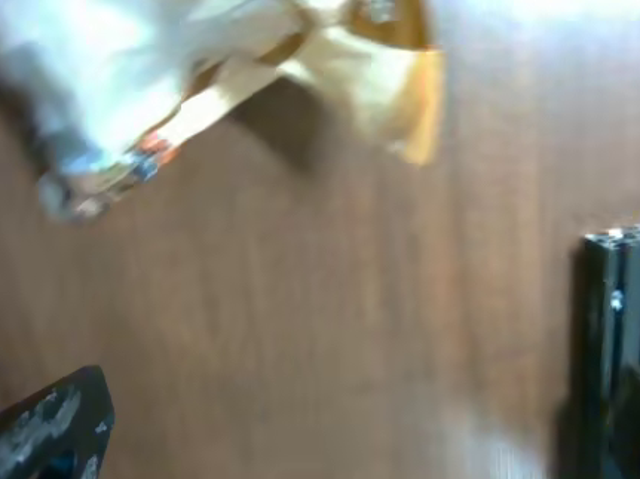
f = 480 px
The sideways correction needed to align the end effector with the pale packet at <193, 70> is 6.8 cm left.
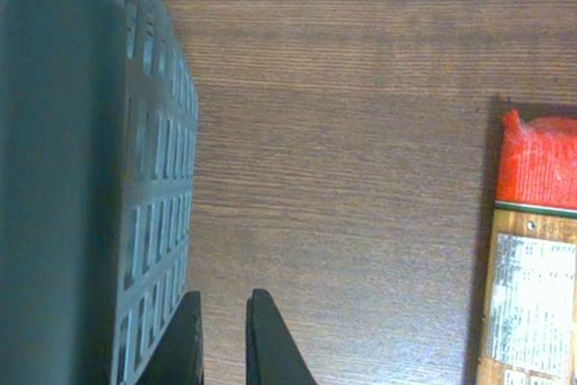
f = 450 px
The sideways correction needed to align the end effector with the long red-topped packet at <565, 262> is 20.3 cm right.
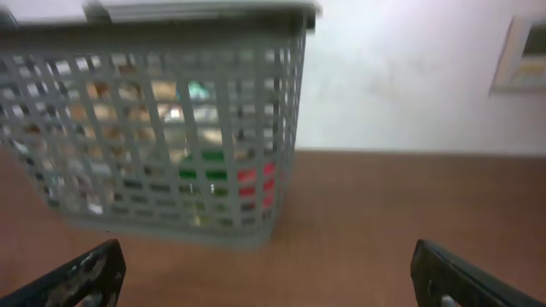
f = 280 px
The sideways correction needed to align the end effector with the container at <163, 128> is 10.7 cm left.
